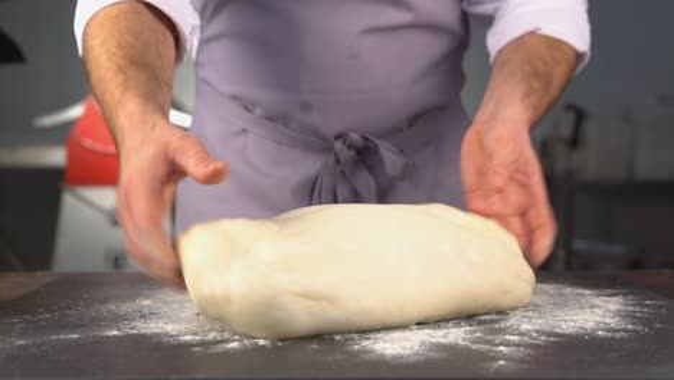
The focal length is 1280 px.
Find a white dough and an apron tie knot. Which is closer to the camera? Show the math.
White dough: at (350, 268), depth ≈ 127.4 cm
Apron tie knot: at (357, 170), depth ≈ 161.6 cm
Comparison: 127.4 < 161.6
Closer to the camera: white dough
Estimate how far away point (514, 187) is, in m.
1.422
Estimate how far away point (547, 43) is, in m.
1.645
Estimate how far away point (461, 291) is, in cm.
130.7
